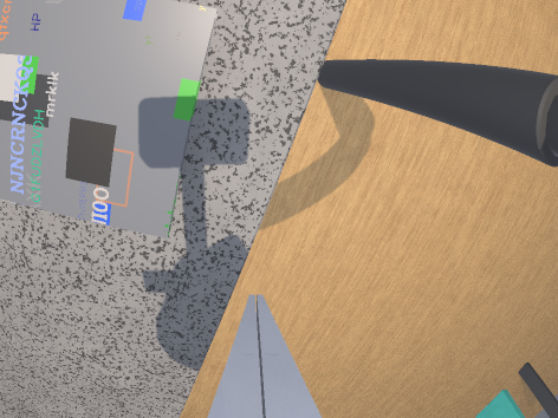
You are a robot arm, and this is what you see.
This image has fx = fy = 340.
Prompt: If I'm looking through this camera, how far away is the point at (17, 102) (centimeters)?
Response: Looking through the camera, the point at (17, 102) is about 17.2 centimeters away.

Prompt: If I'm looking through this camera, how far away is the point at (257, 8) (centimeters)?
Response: Looking through the camera, the point at (257, 8) is about 19.5 centimeters away.

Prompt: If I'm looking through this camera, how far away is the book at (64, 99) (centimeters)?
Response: Looking through the camera, the book at (64, 99) is about 17.9 centimeters away.

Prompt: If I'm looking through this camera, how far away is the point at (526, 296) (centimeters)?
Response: Looking through the camera, the point at (526, 296) is about 159.5 centimeters away.

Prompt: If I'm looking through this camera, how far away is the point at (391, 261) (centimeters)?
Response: Looking through the camera, the point at (391, 261) is about 129.5 centimeters away.

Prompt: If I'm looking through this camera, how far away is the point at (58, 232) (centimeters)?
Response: Looking through the camera, the point at (58, 232) is about 23.5 centimeters away.

